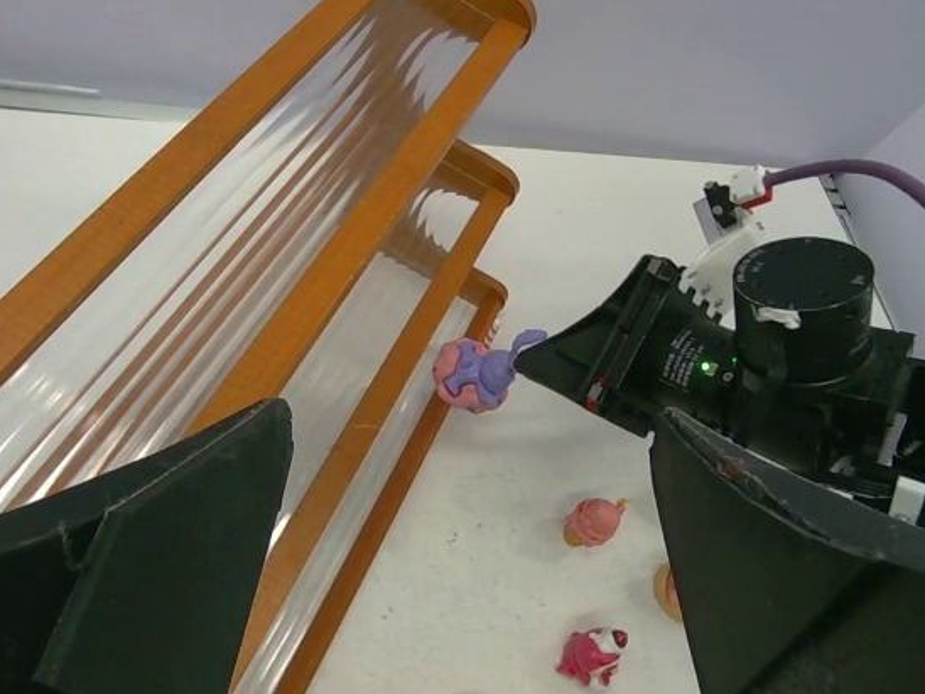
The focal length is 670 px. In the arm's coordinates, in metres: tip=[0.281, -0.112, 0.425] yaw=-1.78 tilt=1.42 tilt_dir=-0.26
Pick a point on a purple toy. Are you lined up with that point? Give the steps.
Purple toy: at (473, 374)
Where the gripper would land, going straight down: (310, 628)
Error right in the image ≈ 0.088 m
Error up in the image ≈ 0.175 m
Image right, in the arm's axes = (cos(yaw), sin(yaw)) = (cos(-1.78), sin(-1.78)) = (-0.208, -0.978)
Image up, in the arm's axes = (-sin(yaw), cos(yaw)) = (0.978, -0.208)
Move = error right × image right + error up × image up = 0.088 × (-0.208, -0.978) + 0.175 × (0.978, -0.208) = (0.153, -0.122) m
New position = tip + move = (0.281, -0.112) + (0.153, -0.122) = (0.434, -0.234) m
Distance to move = √(0.153² + (-0.122)²) = 0.196 m
Lined up (within 0.02 m)? 0.196 ≥ 0.02, so no
